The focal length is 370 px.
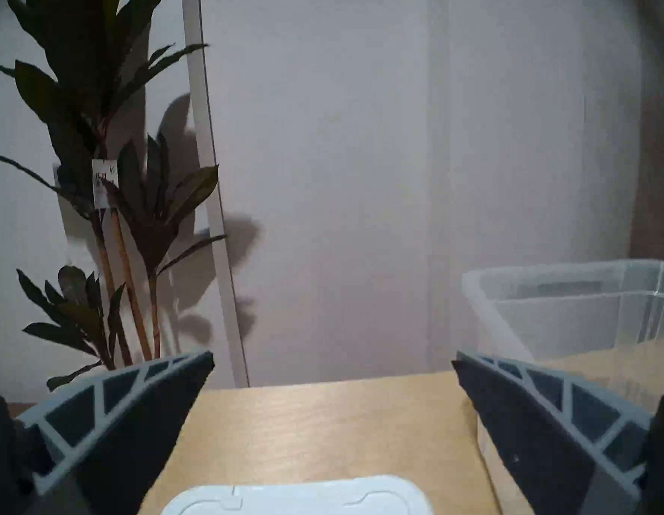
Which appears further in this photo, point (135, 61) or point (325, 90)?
point (325, 90)

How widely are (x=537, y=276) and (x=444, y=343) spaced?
120.8cm

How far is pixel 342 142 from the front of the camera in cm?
131.5

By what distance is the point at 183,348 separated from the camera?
4.317ft

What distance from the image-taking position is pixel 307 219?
1.389m

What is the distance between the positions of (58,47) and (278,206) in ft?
2.723

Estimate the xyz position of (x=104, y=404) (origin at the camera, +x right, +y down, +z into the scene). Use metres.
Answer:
(-0.050, 0.032, 0.075)

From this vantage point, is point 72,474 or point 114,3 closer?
point 72,474

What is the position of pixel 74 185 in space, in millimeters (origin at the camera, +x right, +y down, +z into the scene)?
(-730, -204, 968)

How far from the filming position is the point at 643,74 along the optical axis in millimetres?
1305

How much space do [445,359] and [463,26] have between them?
3.907ft

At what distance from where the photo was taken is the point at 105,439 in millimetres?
65

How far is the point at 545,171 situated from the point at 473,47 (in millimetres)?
484

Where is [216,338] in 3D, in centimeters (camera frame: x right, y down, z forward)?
(-41.8, 29.2, 131.6)

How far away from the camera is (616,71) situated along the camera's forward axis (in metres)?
1.300

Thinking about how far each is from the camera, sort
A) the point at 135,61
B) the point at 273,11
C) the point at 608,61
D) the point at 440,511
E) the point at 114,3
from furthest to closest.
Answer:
the point at 608,61 → the point at 273,11 → the point at 135,61 → the point at 114,3 → the point at 440,511

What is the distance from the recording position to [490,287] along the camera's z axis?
0.956 feet

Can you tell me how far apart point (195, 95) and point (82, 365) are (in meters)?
1.251

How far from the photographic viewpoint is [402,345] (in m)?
1.561

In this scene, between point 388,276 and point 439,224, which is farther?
point 388,276

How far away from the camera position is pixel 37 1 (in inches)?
25.22

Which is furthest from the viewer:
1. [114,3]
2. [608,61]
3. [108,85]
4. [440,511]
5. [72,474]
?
[608,61]

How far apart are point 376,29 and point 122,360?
1378 mm
